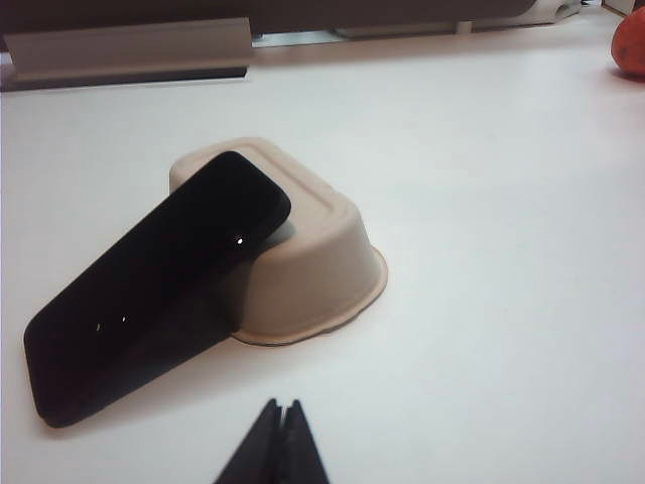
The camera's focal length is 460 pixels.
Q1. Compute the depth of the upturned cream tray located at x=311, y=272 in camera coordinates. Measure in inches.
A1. Close to 9.9 in.

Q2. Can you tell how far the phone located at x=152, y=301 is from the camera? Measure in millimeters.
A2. Somewhere near 234 mm.

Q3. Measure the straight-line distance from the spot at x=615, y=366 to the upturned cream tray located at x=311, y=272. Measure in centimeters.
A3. I get 16.1 cm.

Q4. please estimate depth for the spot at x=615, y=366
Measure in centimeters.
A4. Roughly 23.2 cm.

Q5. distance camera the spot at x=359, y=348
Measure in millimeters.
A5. Its depth is about 251 mm.

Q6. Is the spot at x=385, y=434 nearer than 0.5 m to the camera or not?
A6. yes

